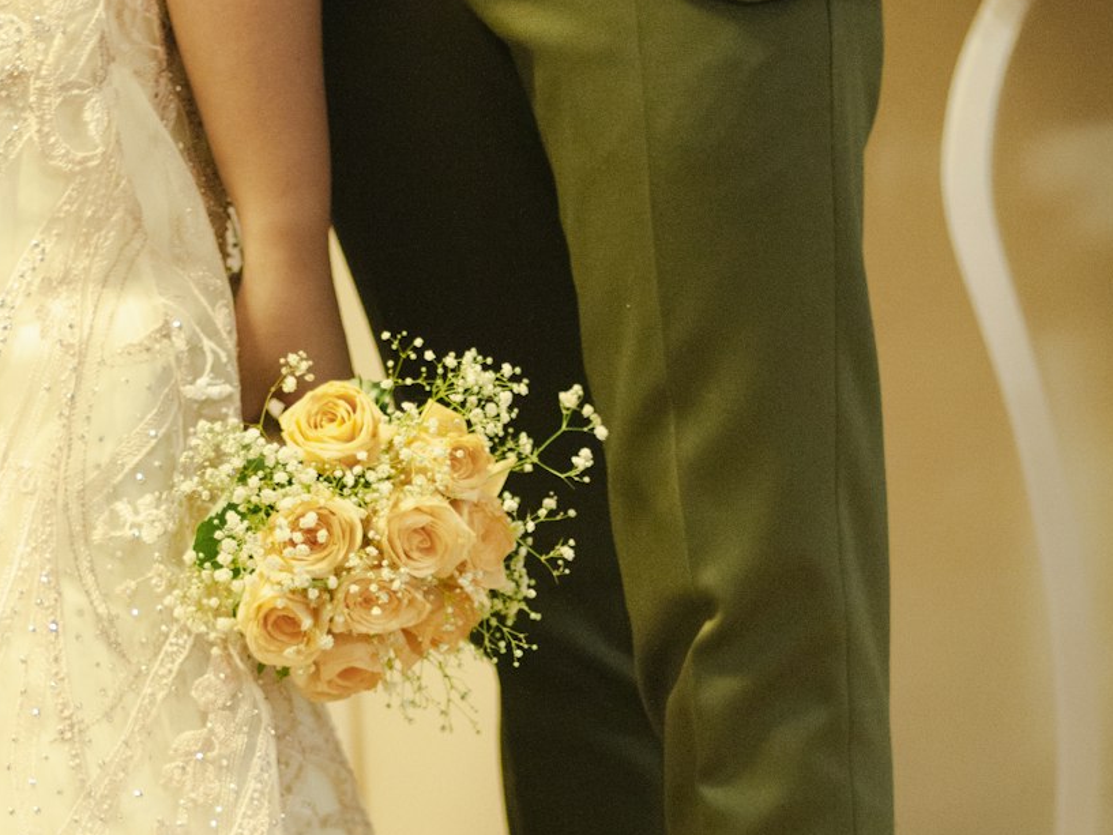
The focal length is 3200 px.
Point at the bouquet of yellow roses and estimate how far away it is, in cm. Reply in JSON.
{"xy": [373, 523], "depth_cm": 169.7}
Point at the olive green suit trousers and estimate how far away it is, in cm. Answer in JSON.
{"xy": [694, 527], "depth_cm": 177.3}
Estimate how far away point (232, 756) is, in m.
1.771
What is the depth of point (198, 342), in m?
1.792
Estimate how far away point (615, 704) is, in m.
2.081
